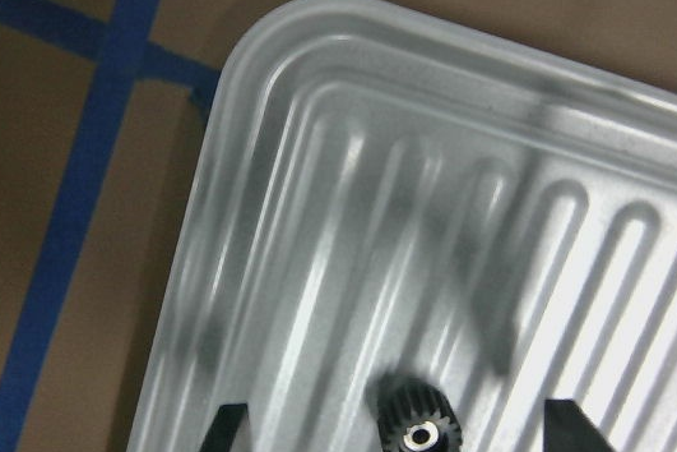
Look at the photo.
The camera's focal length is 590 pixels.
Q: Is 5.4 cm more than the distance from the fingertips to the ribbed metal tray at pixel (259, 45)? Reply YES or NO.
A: NO
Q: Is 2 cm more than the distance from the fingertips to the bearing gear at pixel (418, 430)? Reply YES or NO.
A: YES
